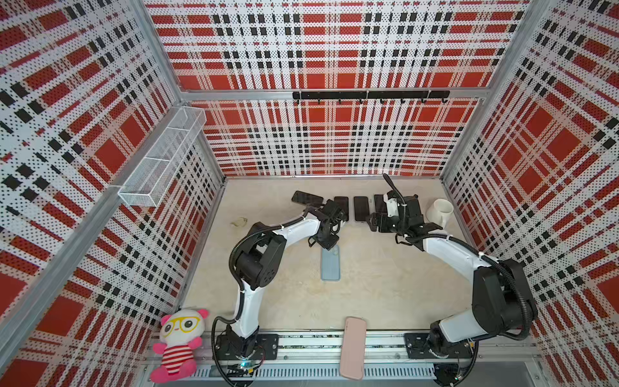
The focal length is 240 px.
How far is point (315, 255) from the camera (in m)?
0.961
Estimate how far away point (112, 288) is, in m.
0.633
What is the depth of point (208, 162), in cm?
113.9
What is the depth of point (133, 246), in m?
0.703
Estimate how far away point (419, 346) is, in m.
0.740
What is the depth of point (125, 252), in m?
0.675
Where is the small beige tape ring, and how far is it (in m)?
(241, 221), 1.045 m
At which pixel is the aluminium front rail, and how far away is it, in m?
(302, 354), 0.740 m
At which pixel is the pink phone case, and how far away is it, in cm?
(354, 334), 75.9 cm
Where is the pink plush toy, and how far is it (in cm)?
(182, 330), 71.7 cm
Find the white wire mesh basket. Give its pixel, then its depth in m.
(156, 171), 0.728 m
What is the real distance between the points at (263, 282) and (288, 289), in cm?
36.3
